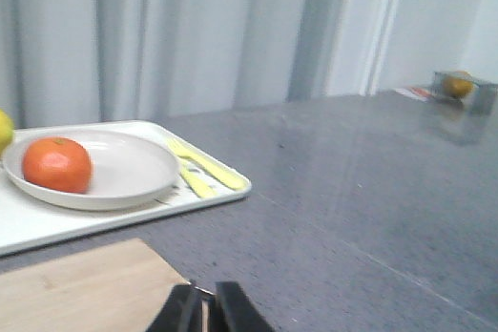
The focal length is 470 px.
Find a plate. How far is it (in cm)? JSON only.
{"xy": [135, 170], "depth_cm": 60.5}
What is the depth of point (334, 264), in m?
0.463
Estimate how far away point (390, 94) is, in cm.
125.9
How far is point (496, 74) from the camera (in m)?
1.322
